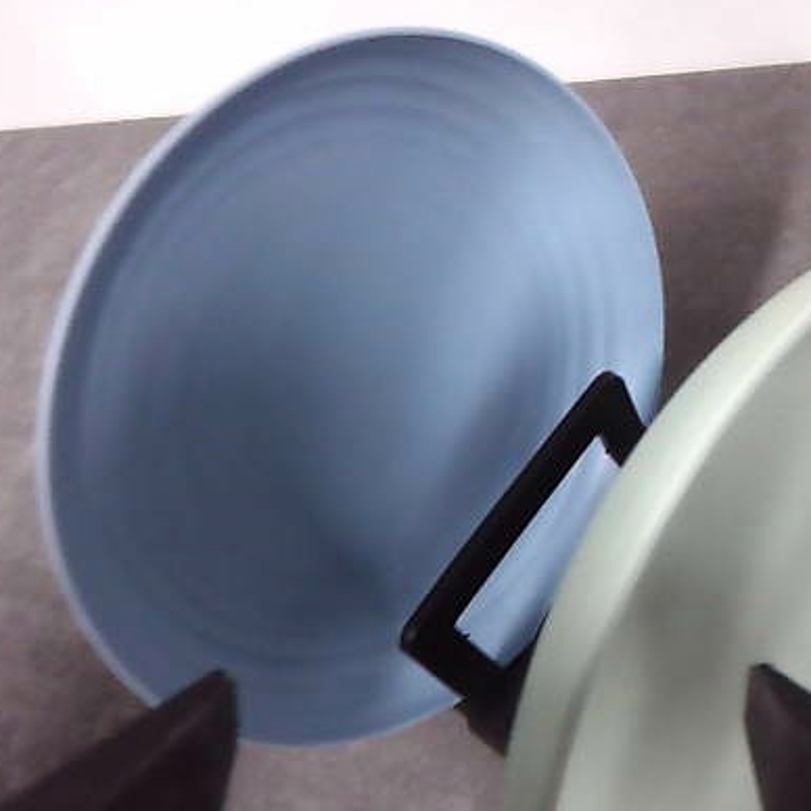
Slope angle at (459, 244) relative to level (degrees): 77 deg
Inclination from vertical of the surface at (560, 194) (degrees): 11 deg
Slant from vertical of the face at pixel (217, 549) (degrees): 11 deg
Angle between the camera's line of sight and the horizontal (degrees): 50 deg
